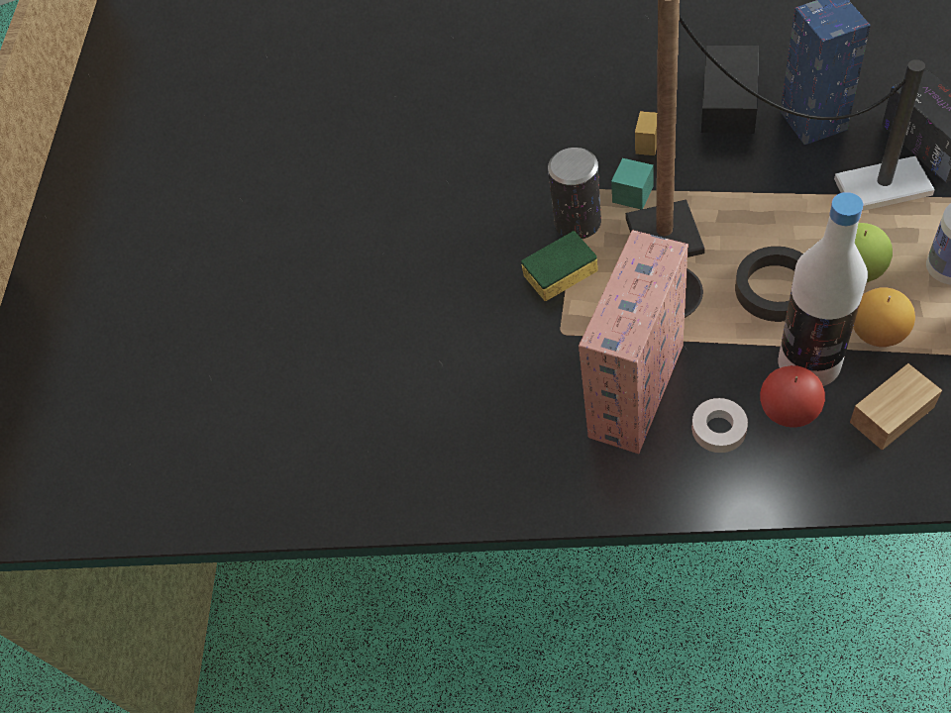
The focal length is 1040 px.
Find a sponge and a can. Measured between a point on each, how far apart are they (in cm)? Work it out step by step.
Sponge: pixel (560, 265), depth ≈ 139.6 cm
Can: pixel (575, 191), depth ≈ 136.9 cm
Difference in the image plane ≈ 9.7 cm
Depth difference = 139.6 − 136.9 = 2.7 cm
Straight-line distance = √(difference in the image plane² + depth difference²) = √(9.7² + 2.7²) = 10.1 cm
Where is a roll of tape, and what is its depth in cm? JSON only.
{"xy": [753, 265], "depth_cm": 137.1}
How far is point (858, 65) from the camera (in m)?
1.39
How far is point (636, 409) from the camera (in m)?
1.18
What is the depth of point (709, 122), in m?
1.51
